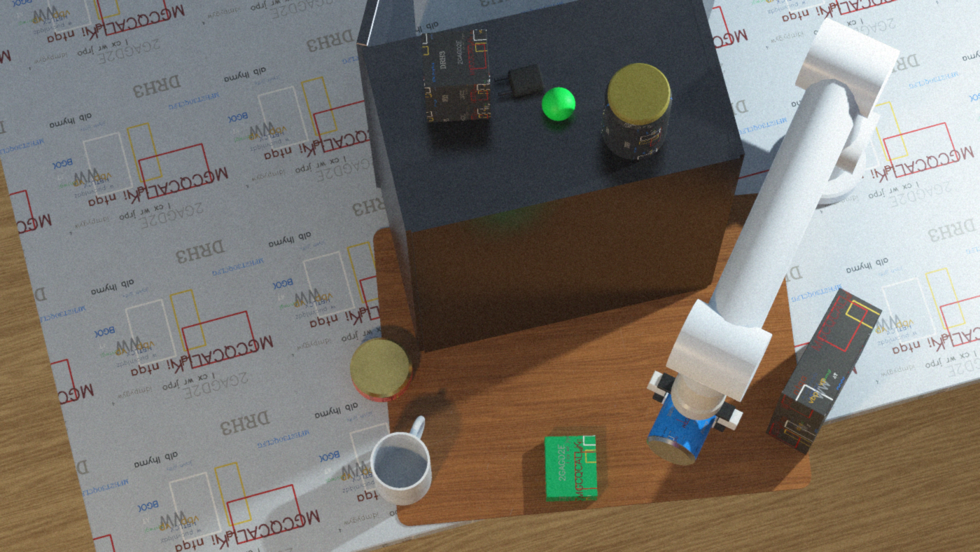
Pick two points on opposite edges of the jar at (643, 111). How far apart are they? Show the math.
True size ≈ 7.6 cm
Opposite edges: (604, 107), (669, 115)
Size in pixels = sqrt((669 - 604)^2 + (115 - 107)^2) = 65 px
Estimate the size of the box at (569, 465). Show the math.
True size ≈ 8.8 cm
Opposite edges: (569, 436), (571, 500)
Size in pixels = sqrt((571 - 569)^2 + (500 - 436)^2) = 64 px
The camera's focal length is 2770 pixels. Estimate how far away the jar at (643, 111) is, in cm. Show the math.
Distance = focal length * true size / size in pixels = 2770 * 7.6 / 65 = 323.9 cm
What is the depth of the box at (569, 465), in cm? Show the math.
Distance = focal length * true size / size in pixels = 2770 * 8.8 / 64 = 380.9 cm
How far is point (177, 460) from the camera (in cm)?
378.5
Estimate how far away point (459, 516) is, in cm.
375.8
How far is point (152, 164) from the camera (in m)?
3.905
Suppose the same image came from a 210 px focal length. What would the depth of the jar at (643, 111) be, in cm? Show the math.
Distance = focal length * true size / size in pixels = 210 * 7.6 / 65 = 24.6 cm
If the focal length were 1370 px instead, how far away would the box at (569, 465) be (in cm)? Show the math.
Distance = focal length * true size / size in pixels = 1370 * 8.8 / 64 = 188.4 cm
